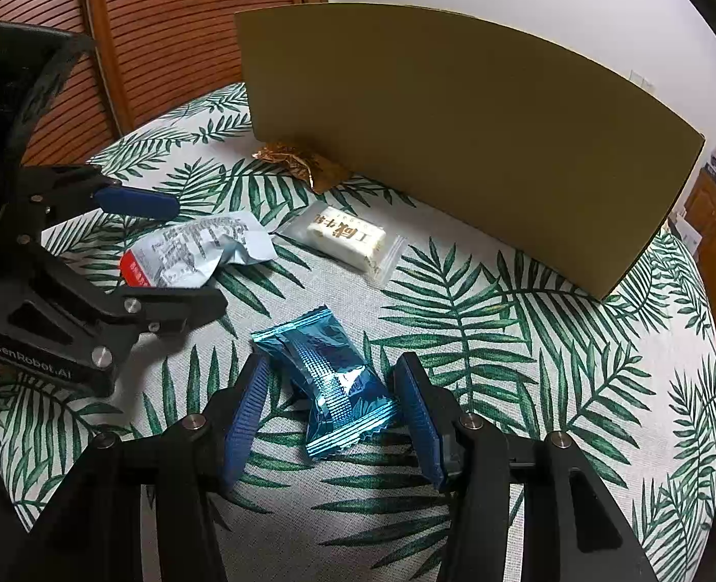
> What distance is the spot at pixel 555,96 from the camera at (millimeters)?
Roughly 102 mm
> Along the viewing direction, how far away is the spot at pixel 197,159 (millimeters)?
Roughly 233 mm
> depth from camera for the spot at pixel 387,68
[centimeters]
Roughly 14.2 cm
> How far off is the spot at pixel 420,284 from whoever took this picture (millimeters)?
Roughly 159 mm
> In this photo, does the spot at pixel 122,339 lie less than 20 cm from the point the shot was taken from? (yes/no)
Yes
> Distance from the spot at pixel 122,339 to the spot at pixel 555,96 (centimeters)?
Roughly 20.3 cm
